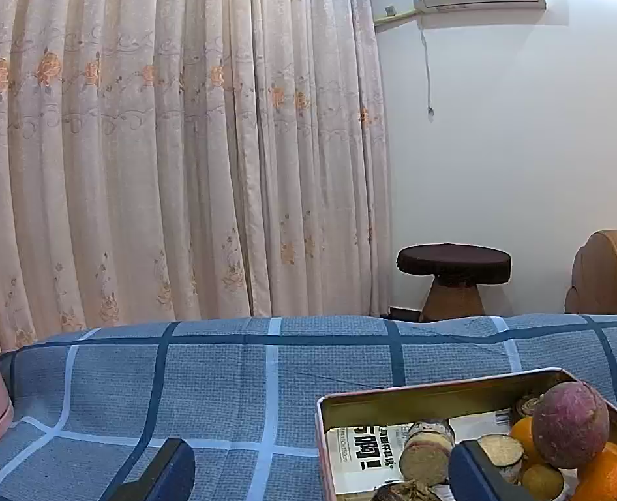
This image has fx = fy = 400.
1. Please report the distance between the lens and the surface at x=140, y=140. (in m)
1.135
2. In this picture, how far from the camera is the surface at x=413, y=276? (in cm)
257.4
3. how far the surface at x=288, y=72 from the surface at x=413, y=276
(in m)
1.528
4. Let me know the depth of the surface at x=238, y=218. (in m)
1.510
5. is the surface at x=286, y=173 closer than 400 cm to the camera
yes
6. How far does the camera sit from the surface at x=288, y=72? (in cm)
167.5
